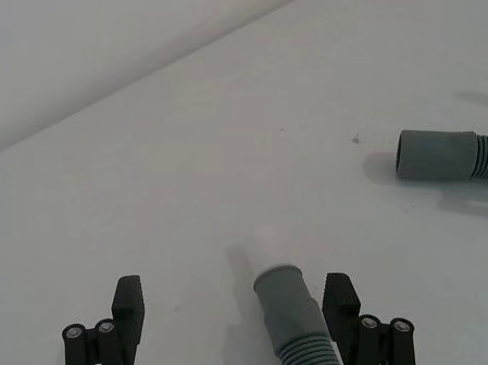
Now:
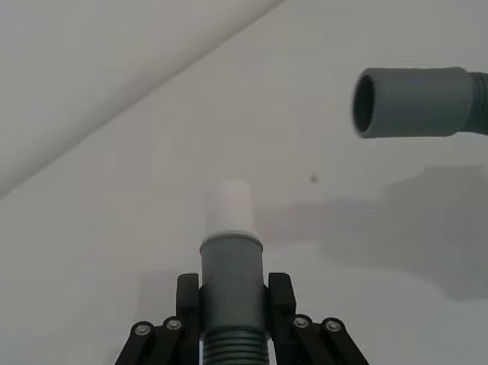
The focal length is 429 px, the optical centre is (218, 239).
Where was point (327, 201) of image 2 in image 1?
[370, 162]
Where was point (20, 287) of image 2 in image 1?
[66, 203]
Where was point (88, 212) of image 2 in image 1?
[137, 145]
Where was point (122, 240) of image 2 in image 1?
[166, 174]
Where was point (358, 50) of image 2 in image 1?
[423, 26]
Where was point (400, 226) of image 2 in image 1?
[439, 194]
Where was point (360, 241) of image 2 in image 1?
[397, 202]
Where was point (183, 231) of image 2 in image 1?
[225, 173]
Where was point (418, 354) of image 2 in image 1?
[439, 310]
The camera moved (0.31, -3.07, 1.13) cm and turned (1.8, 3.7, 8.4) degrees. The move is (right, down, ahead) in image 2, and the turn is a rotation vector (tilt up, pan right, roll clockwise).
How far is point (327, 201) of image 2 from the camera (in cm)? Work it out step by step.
In image 1: (370, 162)
Lens distortion: small
Without the rotation = (370, 162) rotated by (-1.8, -3.7, -8.4) degrees = (327, 158)
Parallax in y = 158 - 201 = -43 px
Pixels from centre = 158 - 239 = -81 px
Depth = (focal length * move down - pixels from centre * move ahead) / parallax = (429 * (-3.07) - (-81) * 1.13) / (-43) = (-1317.03 - (-91.53)) / (-43) = -1225.5 / (-43) = 28.5 cm
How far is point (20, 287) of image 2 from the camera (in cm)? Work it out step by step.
In image 1: (66, 203)
Lens distortion: small
Without the rotation = (66, 203) rotated by (-1.8, -3.7, -8.4) degrees = (32, 241)
Parallax in y = 241 - 287 = -46 px
Pixels from centre = 241 - 239 = 2 px
Depth = (focal length * move down - pixels from centre * move ahead) / parallax = (429 * (-3.07) - 2 * 1.13) / (-46) = (-1317.03 - 2.26) / (-46) = -1319.29 / (-46) = 28.7 cm
